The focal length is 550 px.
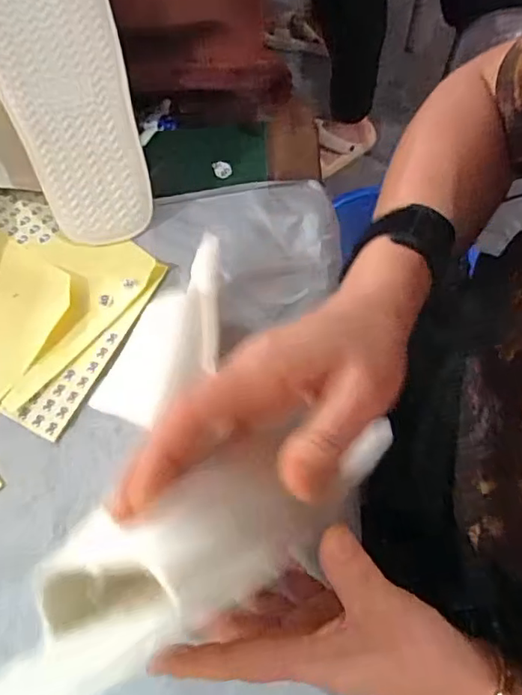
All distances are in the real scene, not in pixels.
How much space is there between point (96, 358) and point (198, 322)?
14.8 centimetres

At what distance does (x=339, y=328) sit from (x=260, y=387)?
4.5 centimetres

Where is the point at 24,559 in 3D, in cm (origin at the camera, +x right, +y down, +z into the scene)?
(-17.0, 15.3, 41.4)

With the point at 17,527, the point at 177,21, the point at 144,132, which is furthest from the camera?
the point at 144,132

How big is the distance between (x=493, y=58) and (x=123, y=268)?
12.87 inches

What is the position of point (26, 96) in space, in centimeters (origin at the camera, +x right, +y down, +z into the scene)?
(-18.5, -20.1, 45.0)

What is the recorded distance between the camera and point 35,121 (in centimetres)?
45.6

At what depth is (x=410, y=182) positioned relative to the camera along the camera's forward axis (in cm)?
34.8

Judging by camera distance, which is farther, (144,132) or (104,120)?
(144,132)

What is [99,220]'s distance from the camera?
0.49 metres

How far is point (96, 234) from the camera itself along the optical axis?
49.4cm

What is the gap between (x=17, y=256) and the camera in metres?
0.50

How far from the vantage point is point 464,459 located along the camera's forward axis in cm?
39.4

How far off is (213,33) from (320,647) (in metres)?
0.47

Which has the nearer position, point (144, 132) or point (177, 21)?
point (177, 21)

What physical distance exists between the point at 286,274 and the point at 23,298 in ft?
0.74

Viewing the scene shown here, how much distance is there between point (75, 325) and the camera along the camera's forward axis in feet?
1.55

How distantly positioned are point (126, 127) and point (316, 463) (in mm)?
362

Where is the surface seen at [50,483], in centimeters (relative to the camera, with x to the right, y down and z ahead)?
(-15.8, 10.3, 43.2)

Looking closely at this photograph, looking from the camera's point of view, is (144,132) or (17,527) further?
(144,132)

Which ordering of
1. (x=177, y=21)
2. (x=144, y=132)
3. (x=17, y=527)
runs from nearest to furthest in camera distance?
(x=17, y=527) < (x=177, y=21) < (x=144, y=132)

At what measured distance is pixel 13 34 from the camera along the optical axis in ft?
1.44

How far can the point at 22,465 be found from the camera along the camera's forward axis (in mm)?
438
